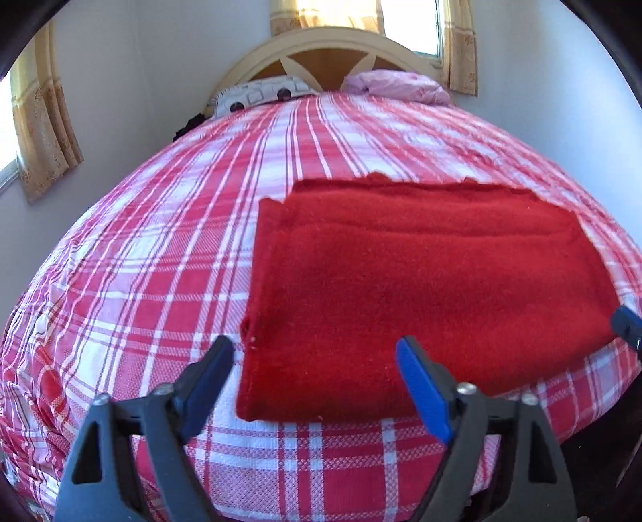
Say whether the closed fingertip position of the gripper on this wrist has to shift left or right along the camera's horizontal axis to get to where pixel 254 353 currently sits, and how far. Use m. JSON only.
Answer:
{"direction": "left", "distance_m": 0.033}

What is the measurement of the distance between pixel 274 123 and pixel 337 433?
0.779m

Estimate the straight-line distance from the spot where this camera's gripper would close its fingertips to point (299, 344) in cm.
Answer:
1.3

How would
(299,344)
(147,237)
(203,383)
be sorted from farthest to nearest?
(147,237)
(299,344)
(203,383)

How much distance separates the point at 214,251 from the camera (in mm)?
233

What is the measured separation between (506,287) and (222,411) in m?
0.219

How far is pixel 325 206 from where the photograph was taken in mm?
216

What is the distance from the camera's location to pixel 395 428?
0.377 feet

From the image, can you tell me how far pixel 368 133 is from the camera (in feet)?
1.595

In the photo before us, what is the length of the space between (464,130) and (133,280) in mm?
901

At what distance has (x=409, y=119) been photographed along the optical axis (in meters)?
0.632

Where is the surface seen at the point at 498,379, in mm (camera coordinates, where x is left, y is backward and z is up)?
(-119, -114, -68)

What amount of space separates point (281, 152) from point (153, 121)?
1837 mm

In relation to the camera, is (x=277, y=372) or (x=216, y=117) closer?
(x=277, y=372)

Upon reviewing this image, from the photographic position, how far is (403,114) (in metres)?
0.698

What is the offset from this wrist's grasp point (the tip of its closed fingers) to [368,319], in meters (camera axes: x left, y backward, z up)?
(-0.035, -0.019, 0.007)

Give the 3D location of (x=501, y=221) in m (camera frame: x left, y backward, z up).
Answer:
(-0.199, -0.201, 0.056)

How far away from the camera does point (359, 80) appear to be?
3.552ft

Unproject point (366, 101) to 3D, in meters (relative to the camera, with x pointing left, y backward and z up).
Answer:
(-0.246, -0.922, 0.807)

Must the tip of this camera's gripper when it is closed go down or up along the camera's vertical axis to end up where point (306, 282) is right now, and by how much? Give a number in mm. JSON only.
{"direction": "up", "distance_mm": 30}

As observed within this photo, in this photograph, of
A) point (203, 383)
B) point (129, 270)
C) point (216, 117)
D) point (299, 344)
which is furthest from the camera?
point (216, 117)

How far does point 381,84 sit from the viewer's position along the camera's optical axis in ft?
3.276

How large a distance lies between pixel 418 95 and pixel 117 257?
4.894 ft

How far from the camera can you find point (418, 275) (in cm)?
16.3

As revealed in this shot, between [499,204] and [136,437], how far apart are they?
0.420m

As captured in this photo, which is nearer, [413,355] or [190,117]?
[413,355]

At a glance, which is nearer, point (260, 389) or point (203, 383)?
point (203, 383)
